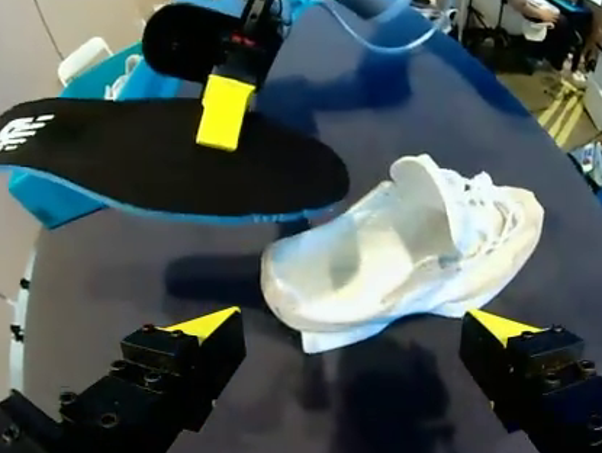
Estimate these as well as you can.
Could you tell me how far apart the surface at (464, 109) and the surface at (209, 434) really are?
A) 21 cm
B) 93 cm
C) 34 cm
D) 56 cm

D) 56 cm

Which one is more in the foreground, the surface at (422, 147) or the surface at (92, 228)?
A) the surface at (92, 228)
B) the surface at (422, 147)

B) the surface at (422, 147)

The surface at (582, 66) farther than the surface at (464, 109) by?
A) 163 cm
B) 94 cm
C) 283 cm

B) 94 cm

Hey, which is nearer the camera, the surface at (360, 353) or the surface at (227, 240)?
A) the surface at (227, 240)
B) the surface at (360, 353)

B) the surface at (360, 353)

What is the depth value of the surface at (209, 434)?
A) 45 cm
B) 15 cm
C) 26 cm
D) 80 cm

C) 26 cm

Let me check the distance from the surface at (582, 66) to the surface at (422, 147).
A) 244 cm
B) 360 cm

A) 244 cm

